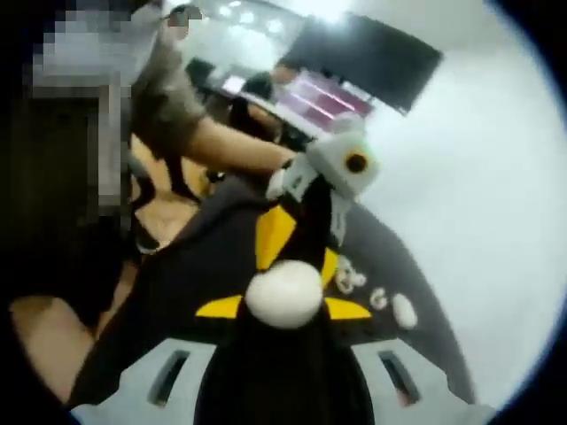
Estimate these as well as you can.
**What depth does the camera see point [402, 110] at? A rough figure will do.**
Roughly 19 inches.

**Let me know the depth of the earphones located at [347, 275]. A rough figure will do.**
Roughly 8 inches.

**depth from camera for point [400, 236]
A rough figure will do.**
Roughly 30 inches.

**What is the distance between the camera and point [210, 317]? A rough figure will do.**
Roughly 3 inches.

